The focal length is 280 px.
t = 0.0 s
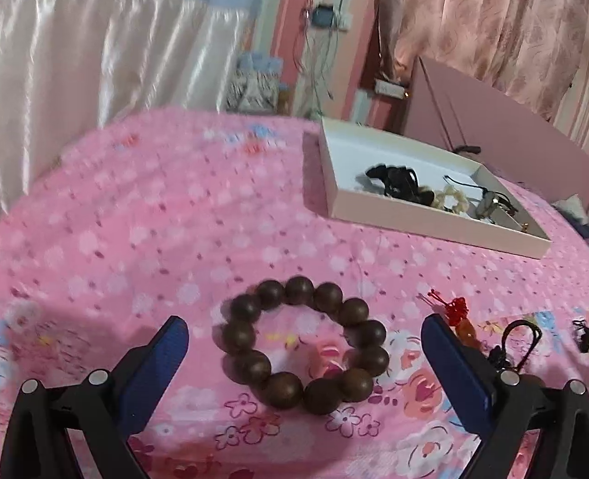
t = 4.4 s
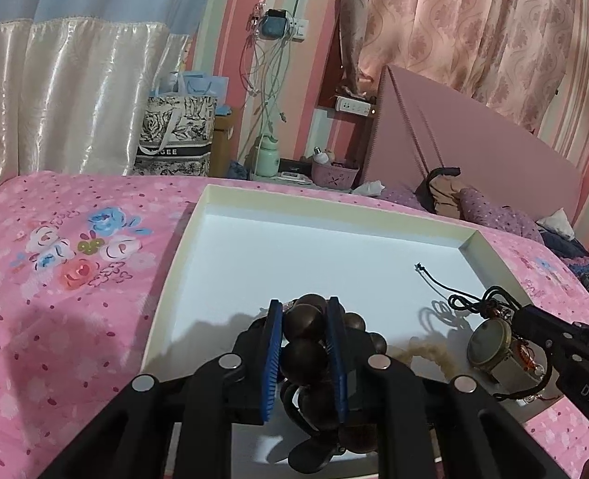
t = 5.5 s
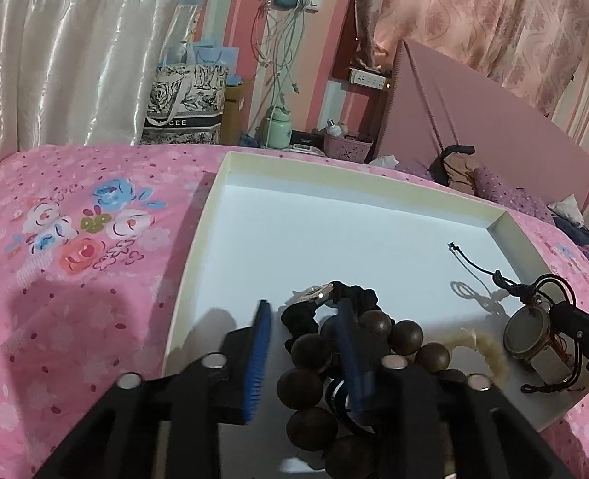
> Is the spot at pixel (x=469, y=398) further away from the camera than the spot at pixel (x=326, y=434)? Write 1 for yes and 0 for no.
0
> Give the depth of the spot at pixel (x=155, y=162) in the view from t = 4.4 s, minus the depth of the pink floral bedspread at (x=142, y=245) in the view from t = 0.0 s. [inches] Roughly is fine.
20 in
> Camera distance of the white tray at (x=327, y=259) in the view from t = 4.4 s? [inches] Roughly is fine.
10 in
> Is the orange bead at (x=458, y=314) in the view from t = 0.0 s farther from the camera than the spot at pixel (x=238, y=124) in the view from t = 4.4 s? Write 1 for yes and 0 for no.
0
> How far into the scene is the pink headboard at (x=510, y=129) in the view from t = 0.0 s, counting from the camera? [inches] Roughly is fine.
46 in
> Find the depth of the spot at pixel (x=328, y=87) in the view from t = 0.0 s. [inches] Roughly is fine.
48 in
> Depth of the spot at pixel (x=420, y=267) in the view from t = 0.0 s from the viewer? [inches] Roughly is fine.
9 in
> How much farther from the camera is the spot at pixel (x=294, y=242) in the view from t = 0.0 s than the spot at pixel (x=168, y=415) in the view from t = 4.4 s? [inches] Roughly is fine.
7 in
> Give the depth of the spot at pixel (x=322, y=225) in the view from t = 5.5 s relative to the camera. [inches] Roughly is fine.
9 in
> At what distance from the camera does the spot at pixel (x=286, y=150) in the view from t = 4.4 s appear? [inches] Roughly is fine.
47 in
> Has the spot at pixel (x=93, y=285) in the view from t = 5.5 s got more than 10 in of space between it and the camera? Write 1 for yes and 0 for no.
0
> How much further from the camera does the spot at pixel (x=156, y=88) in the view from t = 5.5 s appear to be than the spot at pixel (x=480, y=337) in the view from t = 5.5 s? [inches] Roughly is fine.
17 in
